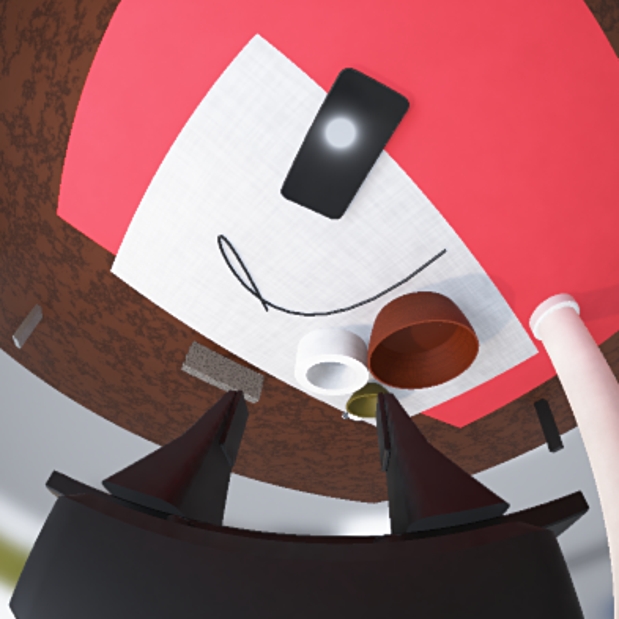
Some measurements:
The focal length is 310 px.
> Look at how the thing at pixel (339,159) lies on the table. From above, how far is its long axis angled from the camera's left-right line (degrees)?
66
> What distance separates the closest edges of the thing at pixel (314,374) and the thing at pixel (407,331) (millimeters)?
10
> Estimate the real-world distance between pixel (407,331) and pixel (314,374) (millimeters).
160
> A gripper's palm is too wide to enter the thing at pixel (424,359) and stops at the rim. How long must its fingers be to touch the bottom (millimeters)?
59
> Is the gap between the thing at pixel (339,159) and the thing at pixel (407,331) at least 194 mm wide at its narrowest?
no
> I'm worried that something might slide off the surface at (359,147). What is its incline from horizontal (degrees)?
0
